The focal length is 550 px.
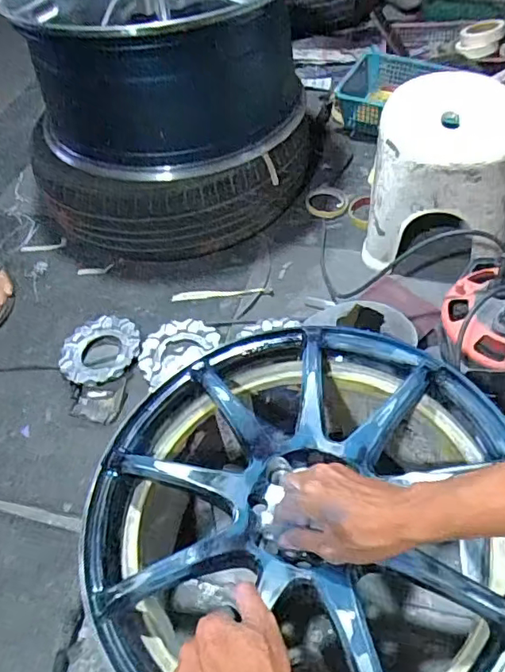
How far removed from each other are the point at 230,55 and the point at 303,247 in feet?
1.117

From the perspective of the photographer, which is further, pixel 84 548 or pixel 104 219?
pixel 104 219

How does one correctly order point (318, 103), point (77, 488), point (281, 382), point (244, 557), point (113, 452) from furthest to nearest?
point (318, 103), point (77, 488), point (281, 382), point (113, 452), point (244, 557)

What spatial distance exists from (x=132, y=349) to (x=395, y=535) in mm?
579

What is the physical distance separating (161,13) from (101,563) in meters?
0.795

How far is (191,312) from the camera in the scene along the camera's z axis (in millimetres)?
960

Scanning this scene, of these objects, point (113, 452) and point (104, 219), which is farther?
point (104, 219)

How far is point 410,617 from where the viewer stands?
2.041 feet

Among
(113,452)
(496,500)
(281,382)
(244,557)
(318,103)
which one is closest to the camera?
(496,500)

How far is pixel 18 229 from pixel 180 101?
0.483 metres

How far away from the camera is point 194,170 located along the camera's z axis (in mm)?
933

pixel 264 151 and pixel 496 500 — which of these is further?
pixel 264 151

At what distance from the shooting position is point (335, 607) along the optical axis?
46.0cm

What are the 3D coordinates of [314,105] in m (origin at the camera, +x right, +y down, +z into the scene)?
(0.142, -0.520, 1.231)

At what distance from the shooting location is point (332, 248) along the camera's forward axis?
1015mm

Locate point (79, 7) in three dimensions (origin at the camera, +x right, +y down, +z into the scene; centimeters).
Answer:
(-25.2, -48.2, 82.3)

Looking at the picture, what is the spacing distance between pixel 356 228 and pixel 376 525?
705 mm

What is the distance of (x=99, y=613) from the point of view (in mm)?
478

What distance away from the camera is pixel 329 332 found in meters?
0.653

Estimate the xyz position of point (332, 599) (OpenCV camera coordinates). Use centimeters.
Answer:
(7.0, 22.9, 46.7)

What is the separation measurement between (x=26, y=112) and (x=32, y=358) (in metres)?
0.839

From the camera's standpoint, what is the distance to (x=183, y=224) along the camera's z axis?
95.9 cm

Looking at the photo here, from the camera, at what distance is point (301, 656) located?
0.592m
